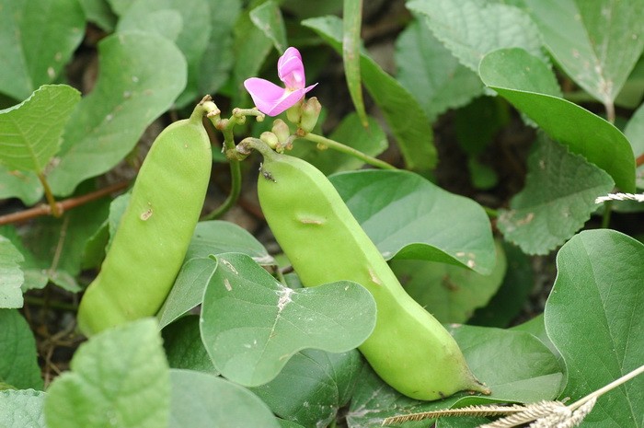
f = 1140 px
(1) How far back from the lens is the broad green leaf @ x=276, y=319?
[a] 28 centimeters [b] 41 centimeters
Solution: b
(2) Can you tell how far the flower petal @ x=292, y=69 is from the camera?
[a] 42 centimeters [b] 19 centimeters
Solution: a
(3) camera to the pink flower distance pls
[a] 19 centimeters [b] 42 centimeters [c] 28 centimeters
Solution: b
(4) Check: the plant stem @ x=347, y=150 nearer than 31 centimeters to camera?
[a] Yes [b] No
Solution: b
